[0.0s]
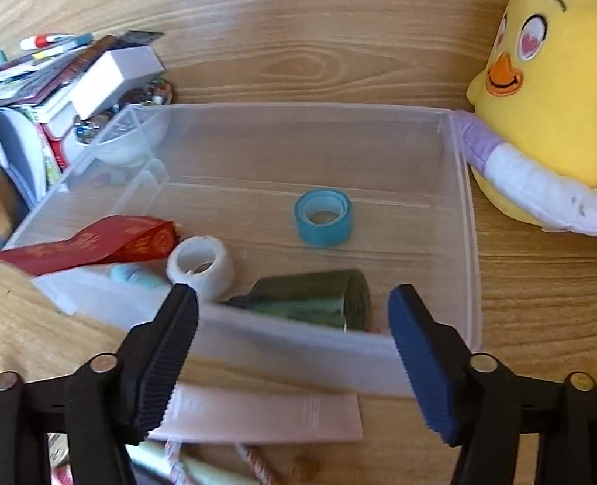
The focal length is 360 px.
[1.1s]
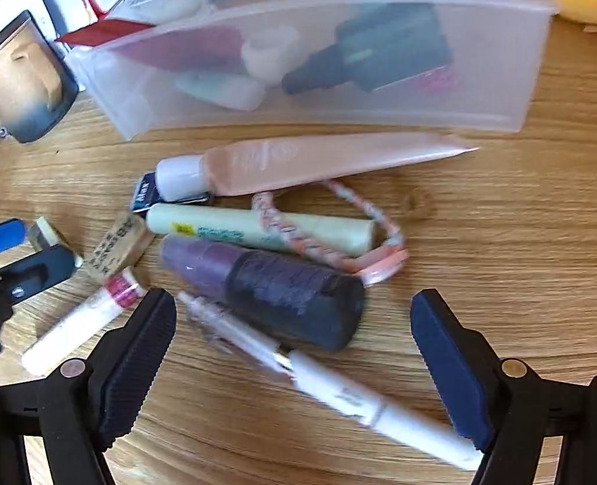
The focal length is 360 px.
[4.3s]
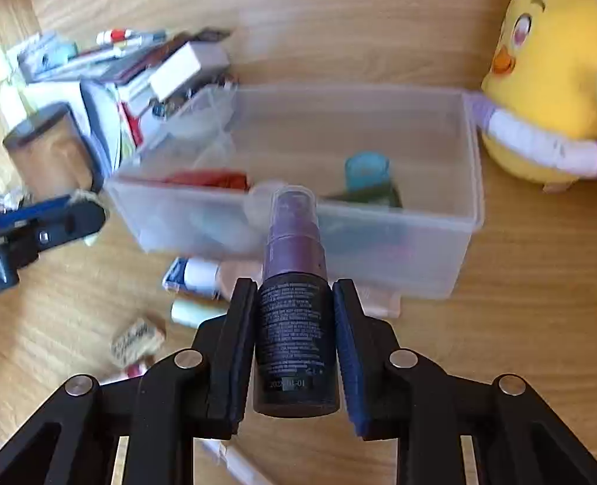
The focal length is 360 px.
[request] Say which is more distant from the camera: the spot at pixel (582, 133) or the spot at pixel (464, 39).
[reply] the spot at pixel (464, 39)
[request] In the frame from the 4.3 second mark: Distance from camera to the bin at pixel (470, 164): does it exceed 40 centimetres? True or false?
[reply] false
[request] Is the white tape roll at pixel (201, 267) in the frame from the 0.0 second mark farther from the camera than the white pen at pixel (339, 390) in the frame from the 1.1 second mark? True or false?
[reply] true
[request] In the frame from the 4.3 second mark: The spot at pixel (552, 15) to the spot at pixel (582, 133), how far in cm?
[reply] about 8.8 centimetres
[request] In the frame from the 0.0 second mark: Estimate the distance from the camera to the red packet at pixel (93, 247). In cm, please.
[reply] about 18.6 centimetres
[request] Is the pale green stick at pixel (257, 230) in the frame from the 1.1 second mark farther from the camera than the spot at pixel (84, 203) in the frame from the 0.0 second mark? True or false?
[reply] false
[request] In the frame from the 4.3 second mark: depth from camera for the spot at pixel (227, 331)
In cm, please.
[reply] about 9.3 centimetres
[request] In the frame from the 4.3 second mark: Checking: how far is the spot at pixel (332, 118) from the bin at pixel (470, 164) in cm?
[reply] about 15.9 centimetres
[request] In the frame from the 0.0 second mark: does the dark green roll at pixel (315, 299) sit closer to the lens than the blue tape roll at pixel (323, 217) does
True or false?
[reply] true
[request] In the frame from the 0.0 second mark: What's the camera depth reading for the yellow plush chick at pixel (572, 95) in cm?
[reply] about 13.4 centimetres
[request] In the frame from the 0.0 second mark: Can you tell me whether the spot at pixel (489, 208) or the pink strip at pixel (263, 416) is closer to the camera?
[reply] the pink strip at pixel (263, 416)
